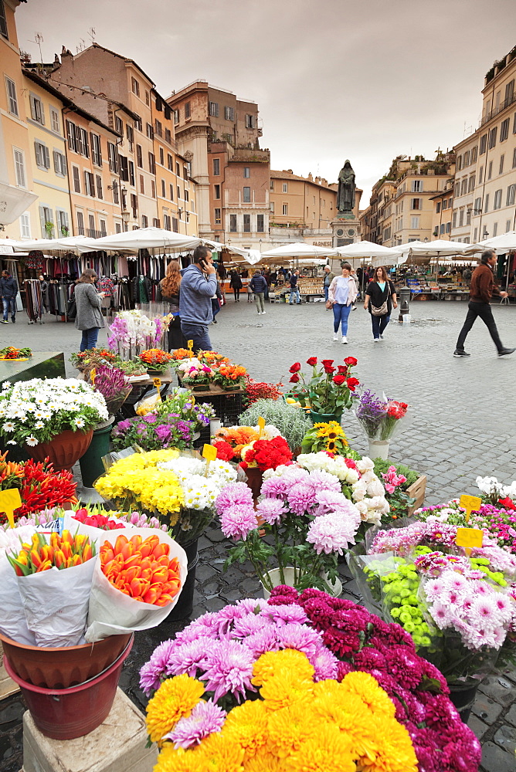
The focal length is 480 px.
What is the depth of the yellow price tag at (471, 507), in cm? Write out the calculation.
Edges: (466, 494), (466, 522)
Actual size ~ 11.5 cm
Size in pixels = 522 - 494 = 28 px
Depth = focal length * actual size / size in pixels = 480 * 11.5 / 28 = 197.1 cm
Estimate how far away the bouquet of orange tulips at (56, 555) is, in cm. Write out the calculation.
Edges: (8, 559), (94, 543)
Actual size ~ 25.8 cm
Size in pixels = sqrt((94 - 8)**2 + (559 - 543)**2) = 87 px
Depth = focal length * actual size / size in pixels = 480 * 25.8 / 87 = 142.3 cm
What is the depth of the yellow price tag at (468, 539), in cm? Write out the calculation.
Edges: (455, 538), (483, 538)
Actual size ~ 9.9 cm
Size in pixels = 483 - 455 = 28 px
Depth = focal length * actual size / size in pixels = 480 * 9.9 / 28 = 169.7 cm
